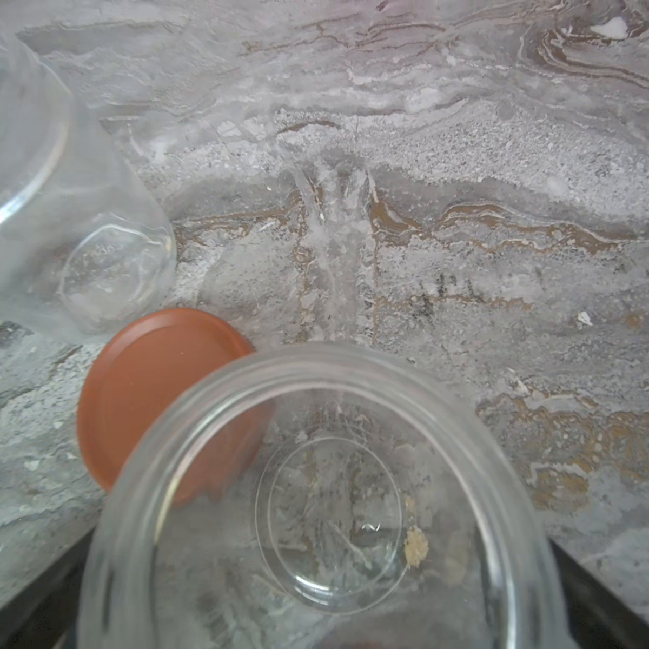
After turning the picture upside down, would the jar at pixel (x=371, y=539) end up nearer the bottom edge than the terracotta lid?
no
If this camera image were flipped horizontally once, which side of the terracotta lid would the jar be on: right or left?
left
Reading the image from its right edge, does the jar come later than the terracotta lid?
no
